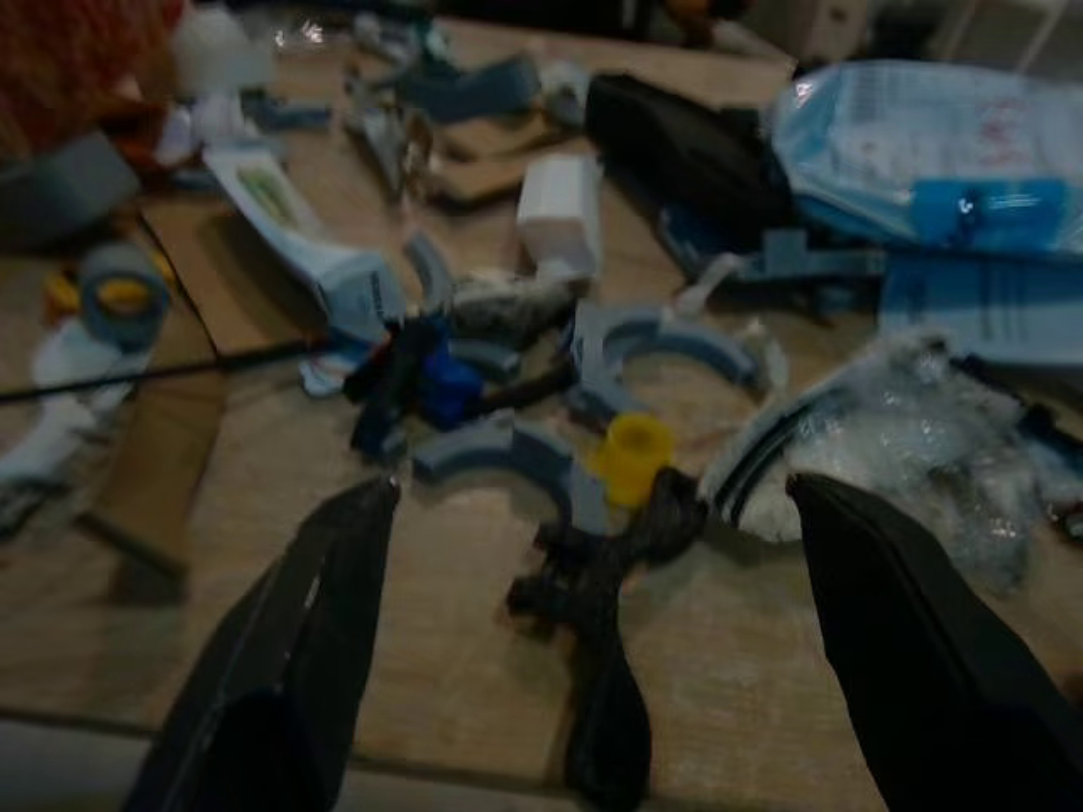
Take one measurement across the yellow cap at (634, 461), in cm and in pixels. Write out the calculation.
Actual span ~ 2.0 cm
Endpoints: (602, 438), (654, 476)
Apparent span = sqrt((654 - 602)**2 + (476 - 438)**2) = 64 px
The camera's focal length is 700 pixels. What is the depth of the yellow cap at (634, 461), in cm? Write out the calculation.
Distance from the camera = focal length * actual span / apparent span = 700 * 2.0 / 64 = 21.9 cm
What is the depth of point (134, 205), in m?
0.321
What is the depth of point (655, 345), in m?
0.273
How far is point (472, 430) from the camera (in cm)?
22.2
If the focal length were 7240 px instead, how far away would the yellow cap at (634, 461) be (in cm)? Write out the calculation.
Distance from the camera = focal length * actual span / apparent span = 7240 * 2.0 / 64 = 226.2 cm
